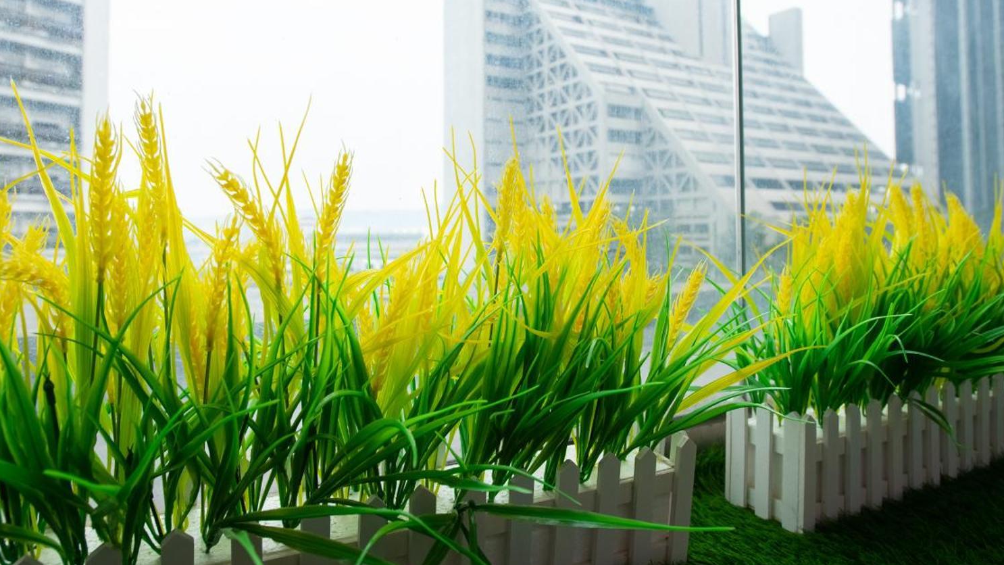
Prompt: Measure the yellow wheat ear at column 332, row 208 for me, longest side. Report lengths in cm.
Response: 9.2cm.

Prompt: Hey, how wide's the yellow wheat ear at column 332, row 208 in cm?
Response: 1.7cm.

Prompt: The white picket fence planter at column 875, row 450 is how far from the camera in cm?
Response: 87.6cm.

